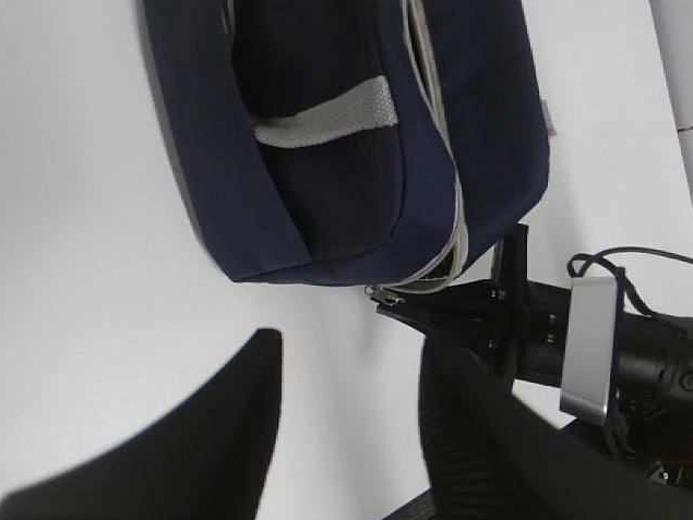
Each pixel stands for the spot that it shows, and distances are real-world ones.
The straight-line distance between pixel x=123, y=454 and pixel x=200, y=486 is 1.4 centimeters.
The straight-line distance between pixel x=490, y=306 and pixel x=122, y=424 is 25.3 centimeters.
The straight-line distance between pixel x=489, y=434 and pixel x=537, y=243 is 52.2 centimeters.
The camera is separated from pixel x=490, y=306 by 34.9 centimeters.
